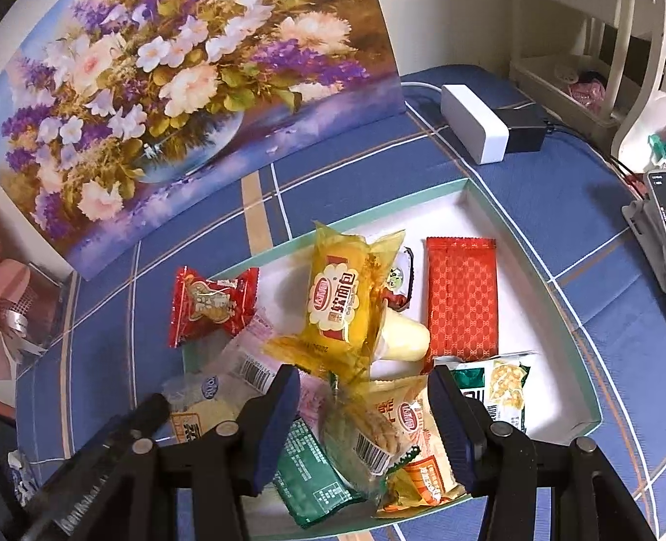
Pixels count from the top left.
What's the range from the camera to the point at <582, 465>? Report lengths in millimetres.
Approximately 41 mm.

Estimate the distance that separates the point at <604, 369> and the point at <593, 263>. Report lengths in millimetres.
Approximately 99 mm.

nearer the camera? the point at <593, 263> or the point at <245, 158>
The point at <593, 263>.

